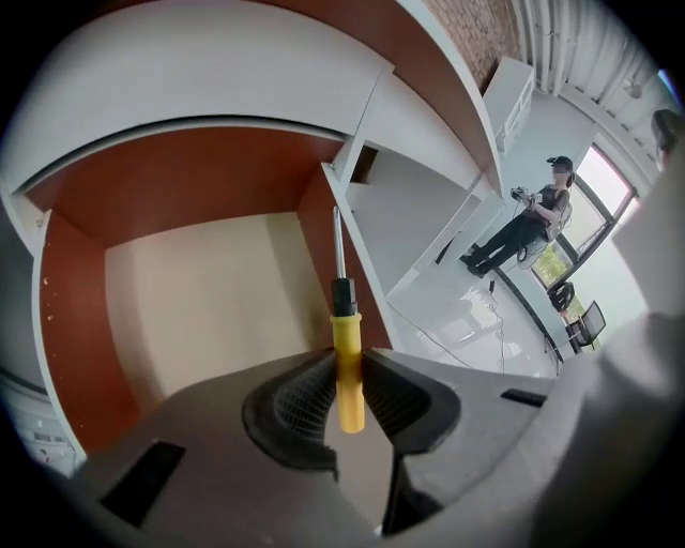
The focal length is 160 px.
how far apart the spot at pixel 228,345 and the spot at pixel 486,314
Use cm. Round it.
Close to 213 cm.
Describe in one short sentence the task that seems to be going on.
A gripper is holding a screwdriver near a piece of furniture with an open compartment.
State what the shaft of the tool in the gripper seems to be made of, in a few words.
Shiny metal
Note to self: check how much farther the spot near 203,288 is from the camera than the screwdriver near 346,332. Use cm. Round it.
Around 4 cm deeper.
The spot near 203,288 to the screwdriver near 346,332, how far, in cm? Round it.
Best guess: 16 cm.
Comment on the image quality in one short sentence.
The view has strong fisheye distortion with dark corners, and the bottom right is blurry.
